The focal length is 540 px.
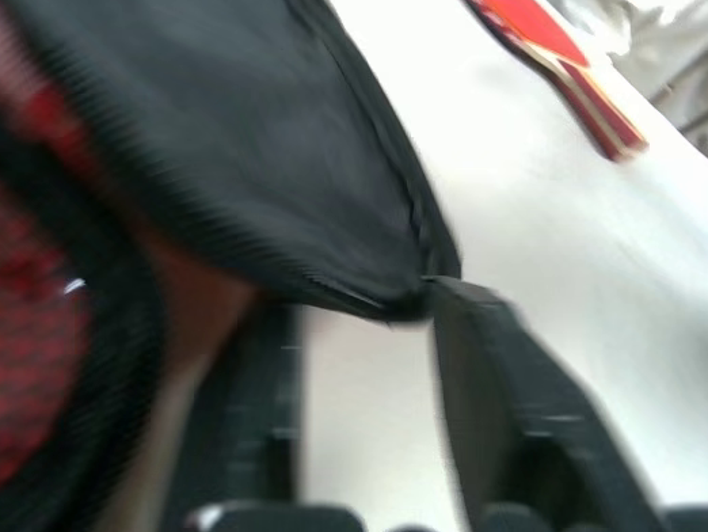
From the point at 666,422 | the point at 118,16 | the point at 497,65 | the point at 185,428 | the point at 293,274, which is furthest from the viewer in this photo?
the point at 497,65

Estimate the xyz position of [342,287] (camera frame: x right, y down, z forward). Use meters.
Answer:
(-0.002, 0.004, 0.094)

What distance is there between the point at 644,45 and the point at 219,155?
84.0 centimetres

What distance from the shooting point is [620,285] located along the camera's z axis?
29.3cm

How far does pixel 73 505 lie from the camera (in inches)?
3.17

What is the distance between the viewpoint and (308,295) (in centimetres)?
9.0

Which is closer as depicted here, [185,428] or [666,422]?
[185,428]

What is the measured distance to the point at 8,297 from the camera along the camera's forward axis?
8.9cm

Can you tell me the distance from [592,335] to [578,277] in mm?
36

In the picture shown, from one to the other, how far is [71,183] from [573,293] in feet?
0.738

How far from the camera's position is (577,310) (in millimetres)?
251

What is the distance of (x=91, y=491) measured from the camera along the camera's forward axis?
0.271 feet

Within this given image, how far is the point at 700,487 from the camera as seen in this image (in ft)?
0.739

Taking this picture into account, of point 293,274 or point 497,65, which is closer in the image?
point 293,274

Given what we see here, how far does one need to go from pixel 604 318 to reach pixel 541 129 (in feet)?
0.498

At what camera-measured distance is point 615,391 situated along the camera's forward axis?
230 mm

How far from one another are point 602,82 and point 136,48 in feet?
1.577

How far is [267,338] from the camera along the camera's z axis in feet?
0.245

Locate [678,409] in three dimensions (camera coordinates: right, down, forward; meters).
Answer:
(0.148, 0.065, 0.254)

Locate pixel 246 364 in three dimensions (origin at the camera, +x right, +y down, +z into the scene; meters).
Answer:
(-0.014, 0.013, 0.069)

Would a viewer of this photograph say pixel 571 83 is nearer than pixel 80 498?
No

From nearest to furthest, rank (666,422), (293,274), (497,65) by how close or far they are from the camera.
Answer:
1. (293,274)
2. (666,422)
3. (497,65)
